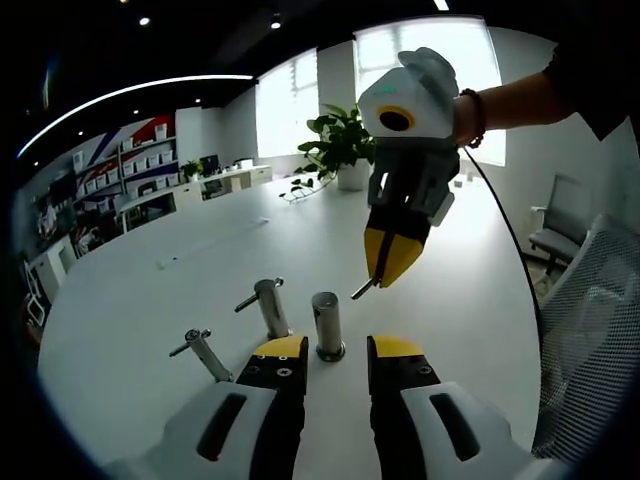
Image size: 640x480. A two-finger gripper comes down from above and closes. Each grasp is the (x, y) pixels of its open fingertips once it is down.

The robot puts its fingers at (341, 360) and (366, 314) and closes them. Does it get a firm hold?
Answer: No

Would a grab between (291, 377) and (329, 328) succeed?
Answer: No

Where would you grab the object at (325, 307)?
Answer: [[300, 337], [353, 317]]

